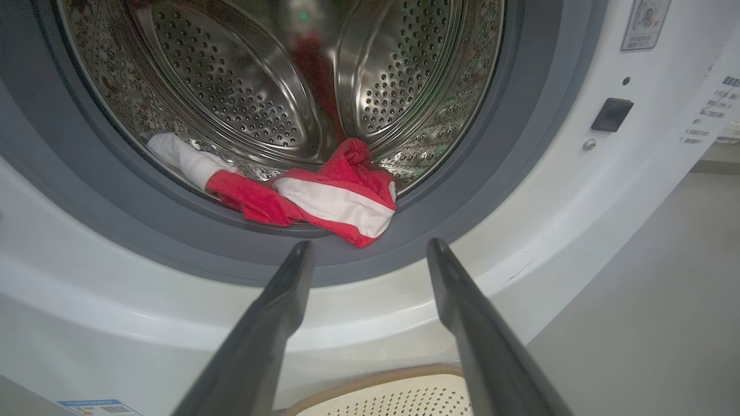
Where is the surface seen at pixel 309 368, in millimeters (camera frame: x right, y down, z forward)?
(-68, 196, 333)

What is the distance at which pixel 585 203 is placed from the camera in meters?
0.224

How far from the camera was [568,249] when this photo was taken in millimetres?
246

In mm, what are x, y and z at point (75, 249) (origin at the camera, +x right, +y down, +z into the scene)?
(-211, 34, 196)

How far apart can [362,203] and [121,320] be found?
0.233m

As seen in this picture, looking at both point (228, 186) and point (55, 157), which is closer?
point (55, 157)

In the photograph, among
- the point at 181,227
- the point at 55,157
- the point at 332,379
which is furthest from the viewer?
the point at 332,379

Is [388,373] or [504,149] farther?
[388,373]

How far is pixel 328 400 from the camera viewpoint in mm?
339

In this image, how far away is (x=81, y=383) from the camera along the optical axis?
29.3cm

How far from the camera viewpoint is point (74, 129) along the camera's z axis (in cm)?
17.2

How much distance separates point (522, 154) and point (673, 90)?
10.0 centimetres

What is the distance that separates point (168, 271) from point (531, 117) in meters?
0.288

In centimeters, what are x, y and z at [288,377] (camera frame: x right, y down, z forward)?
(-9.5, 21.0, 33.8)

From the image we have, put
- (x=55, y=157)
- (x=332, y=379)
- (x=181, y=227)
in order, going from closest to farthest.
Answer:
(x=55, y=157), (x=181, y=227), (x=332, y=379)

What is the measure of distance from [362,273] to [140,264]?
0.177 m

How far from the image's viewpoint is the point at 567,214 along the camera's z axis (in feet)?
0.761

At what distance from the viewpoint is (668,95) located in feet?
0.560

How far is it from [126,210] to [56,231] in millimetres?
50

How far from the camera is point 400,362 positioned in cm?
35.8

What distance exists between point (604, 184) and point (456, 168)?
113 millimetres

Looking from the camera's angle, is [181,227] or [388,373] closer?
[181,227]

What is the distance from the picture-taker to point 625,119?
186mm
